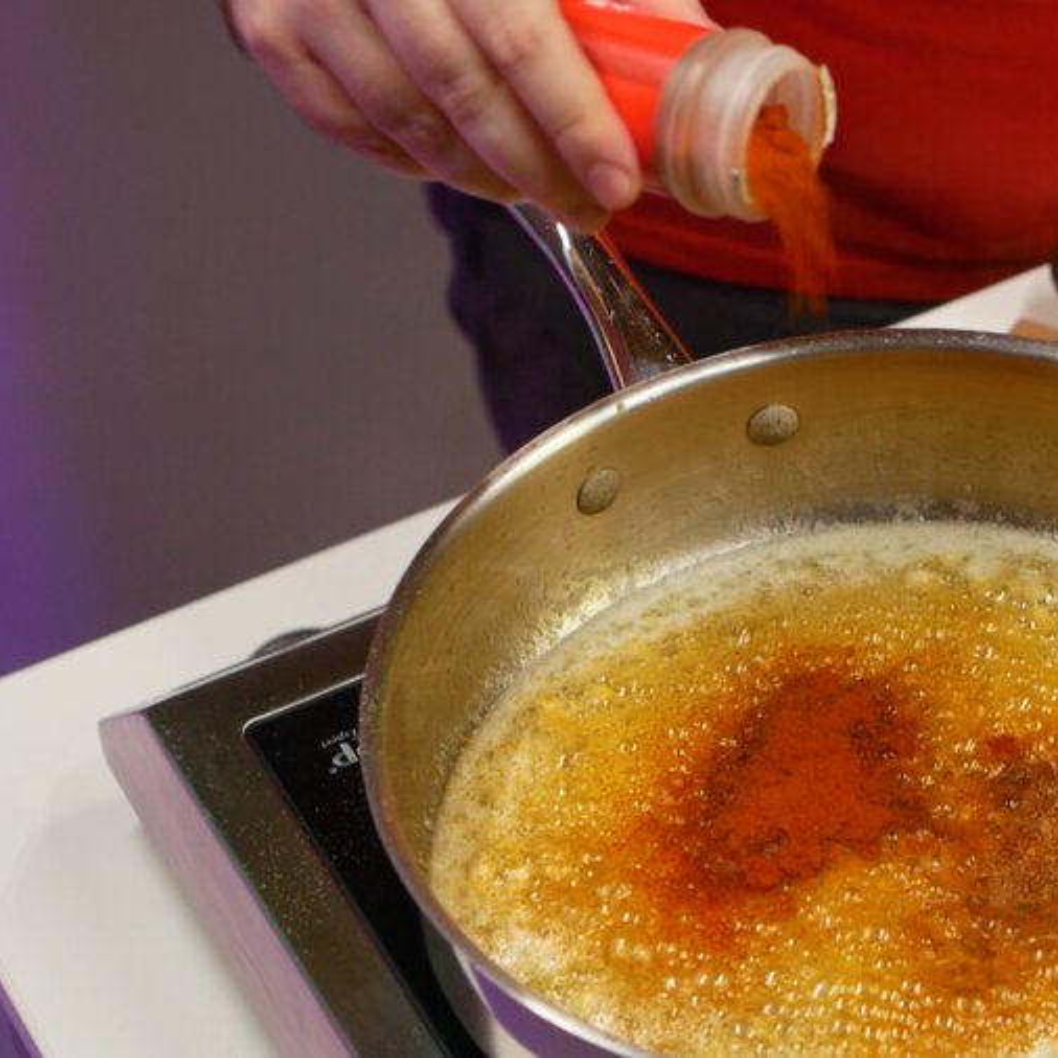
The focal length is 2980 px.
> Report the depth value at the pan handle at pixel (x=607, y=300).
The camera is 81.6 cm from the pan handle at pixel (x=607, y=300).
